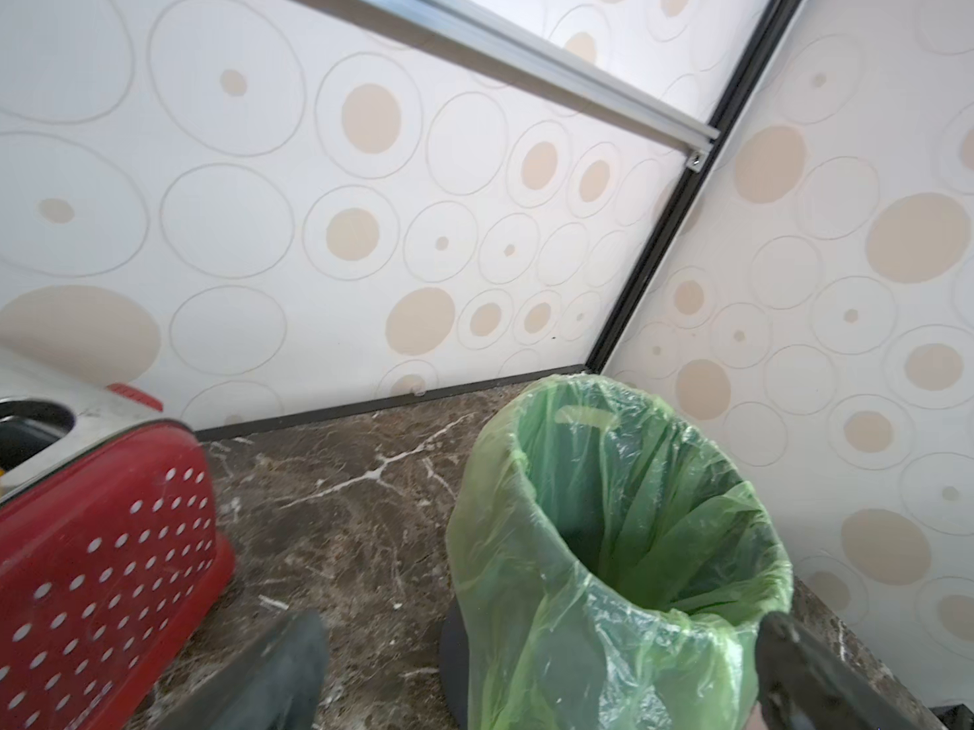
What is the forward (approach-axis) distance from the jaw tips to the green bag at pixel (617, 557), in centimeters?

Approx. 23.6 centimeters.

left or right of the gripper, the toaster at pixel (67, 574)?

Pretty sure it's left.

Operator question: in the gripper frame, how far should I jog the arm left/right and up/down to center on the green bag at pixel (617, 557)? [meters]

It's 0.076 meters right and 0.234 meters down in the gripper's frame.

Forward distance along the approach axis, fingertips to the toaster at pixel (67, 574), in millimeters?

86 millimeters or so.

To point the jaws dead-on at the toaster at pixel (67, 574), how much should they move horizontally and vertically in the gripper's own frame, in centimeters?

The in-plane displacement from the gripper axis to the toaster at pixel (67, 574) amounts to 22.2 centimeters left and 8.2 centimeters down.

